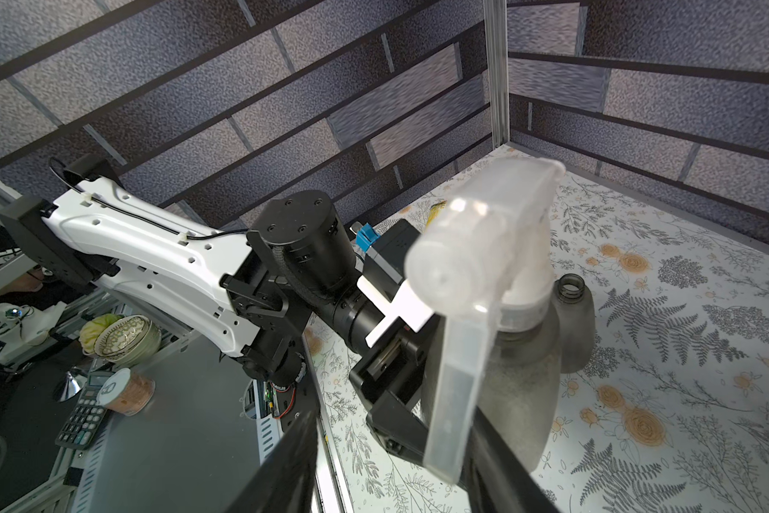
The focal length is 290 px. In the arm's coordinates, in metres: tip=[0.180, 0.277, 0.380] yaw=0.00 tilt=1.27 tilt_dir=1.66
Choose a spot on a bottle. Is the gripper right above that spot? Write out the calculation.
Bottle: at (572, 300)
Where the gripper would land: below the picture
Error right in the picture ≈ 0.157 m
Error up in the picture ≈ 0.179 m
Picture right, in the arm's axes = (cos(yaw), sin(yaw)) = (cos(0.00), sin(0.00)) = (1.000, 0.000)
Picture up, in the arm's axes = (-sin(yaw), cos(yaw)) = (0.000, 1.000)
Move = error right × picture right + error up × picture up = 0.157 × (1.000, 0.000) + 0.179 × (0.000, 1.000) = (0.157, 0.179) m
Target = tip + move = (0.180, 0.277) + (0.157, 0.179) = (0.337, 0.456) m
Length of the move = √(0.157² + 0.179²) = 0.238 m
Lined up (within 0.02 m)? 0.238 ≥ 0.02, so no
